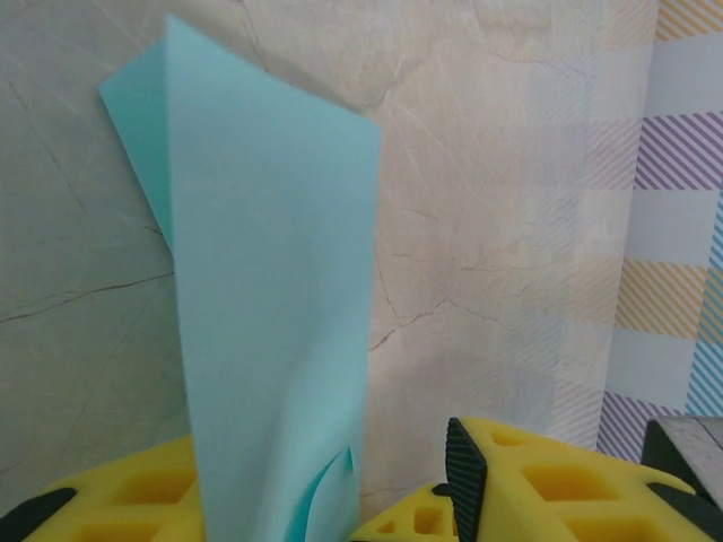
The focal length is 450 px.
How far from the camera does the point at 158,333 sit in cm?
9.7

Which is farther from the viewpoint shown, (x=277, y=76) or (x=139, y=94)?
(x=277, y=76)

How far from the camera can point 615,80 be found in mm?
370

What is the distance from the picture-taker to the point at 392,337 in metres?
0.166

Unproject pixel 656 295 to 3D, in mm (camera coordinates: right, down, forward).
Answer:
(362, 27, 527)

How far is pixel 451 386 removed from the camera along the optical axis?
8.22 inches

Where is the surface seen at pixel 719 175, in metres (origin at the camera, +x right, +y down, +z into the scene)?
(0.404, -0.108, 0.487)

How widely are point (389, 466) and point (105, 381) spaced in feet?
0.399

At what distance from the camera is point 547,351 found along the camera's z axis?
319 mm

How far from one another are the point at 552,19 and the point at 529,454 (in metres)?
0.258

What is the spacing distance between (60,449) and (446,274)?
148mm

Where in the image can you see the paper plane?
(277, 317)

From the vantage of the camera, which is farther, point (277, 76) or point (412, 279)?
point (412, 279)

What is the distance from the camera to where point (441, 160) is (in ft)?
0.575

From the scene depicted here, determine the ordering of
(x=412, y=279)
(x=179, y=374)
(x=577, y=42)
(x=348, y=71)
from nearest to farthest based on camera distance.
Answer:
1. (x=179, y=374)
2. (x=348, y=71)
3. (x=412, y=279)
4. (x=577, y=42)

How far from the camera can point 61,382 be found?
8.3cm

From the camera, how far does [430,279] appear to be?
18.2 centimetres

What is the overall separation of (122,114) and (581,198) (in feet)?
1.090
